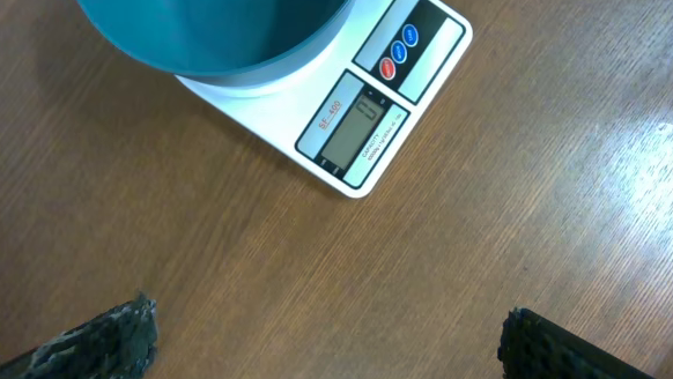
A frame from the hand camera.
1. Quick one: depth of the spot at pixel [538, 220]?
10.6 inches
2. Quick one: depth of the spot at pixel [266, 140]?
10.6 inches
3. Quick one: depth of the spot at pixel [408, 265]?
10.8 inches
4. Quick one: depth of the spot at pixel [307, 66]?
10.1 inches
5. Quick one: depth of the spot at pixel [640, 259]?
10.4 inches
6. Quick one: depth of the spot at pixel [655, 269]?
10.3 inches
